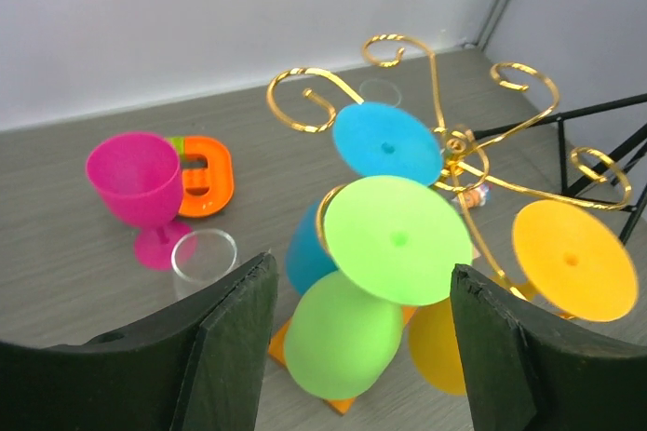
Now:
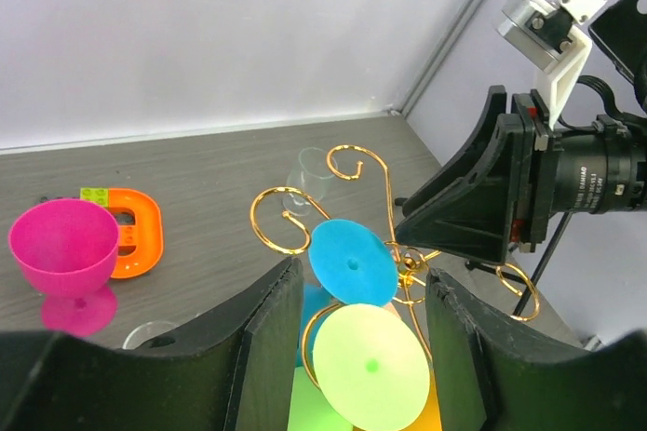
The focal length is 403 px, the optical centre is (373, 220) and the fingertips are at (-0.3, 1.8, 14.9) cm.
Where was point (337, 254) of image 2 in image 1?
[369, 136]
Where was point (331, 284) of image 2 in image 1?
[359, 164]
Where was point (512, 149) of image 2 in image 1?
out of view
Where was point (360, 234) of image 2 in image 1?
[399, 118]
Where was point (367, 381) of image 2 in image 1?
[394, 255]
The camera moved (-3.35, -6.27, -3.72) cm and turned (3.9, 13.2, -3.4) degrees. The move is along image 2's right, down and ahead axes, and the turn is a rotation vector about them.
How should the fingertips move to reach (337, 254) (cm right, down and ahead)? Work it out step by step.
In image 1: (369, 136)
Lens distortion: small
With the camera's turn undone = (369, 136) rotated by (-3.9, -13.2, 3.4) degrees = (279, 160)
Parallax in y = 160 − 254 = -94 px
Pixels from centre = 160 − 220 = -60 px
Depth = (focal length × move down − pixels from centre × move ahead) ÷ parallax = (403 × (-6.27) − (-60) × (-3.72)) ÷ (-94) = (-2526.81 − 223.2) ÷ (-94) = -2750.01 ÷ (-94) = 29.3 cm
Right of the camera = (x − centre x) × depth ÷ focal length = (337 − 373) × 29.3 ÷ 403 = -2.6 cm
Down from the camera = (y − centre y) × depth ÷ focal length = (254 − 220) × 29.3 ÷ 403 = 2.5 cm
From the fingertips = (right, down, depth) − fingertips = (-2.6, 2.5, 29.3) − (-0.3, 1.8, 14.9) = (-2.3, 0.7, 14.4) cm
Would the fingertips close on that exact spot? no
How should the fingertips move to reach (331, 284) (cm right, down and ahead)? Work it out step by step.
In image 1: (359, 164)
Lens distortion: small
With the camera's turn undone = (359, 164) rotated by (-3.9, -13.2, 3.4) degrees = (267, 187)
Parallax in y = 187 − 284 = -97 px
Pixels from centre = 187 − 220 = -33 px
Depth = (focal length × move down − pixels from centre × move ahead) ÷ parallax = (403 × (-6.27) − (-33) × (-3.72)) ÷ (-97) = (-2526.81 − 122.76) ÷ (-97) = -2649.57 ÷ (-97) = 27.3 cm
Right of the camera = (x − centre x) × depth ÷ focal length = (331 − 373) × 27.3 ÷ 403 = -2.8 cm
Down from the camera = (y − centre y) × depth ÷ focal length = (284 − 220) × 27.3 ÷ 403 = 4.3 cm
From the fingertips = (right, down, depth) − fingertips = (-2.8, 4.3, 27.3) − (-0.3, 1.8, 14.9) = (-2.5, 2.5, 12.4) cm
Would the fingertips close on that exact spot? no
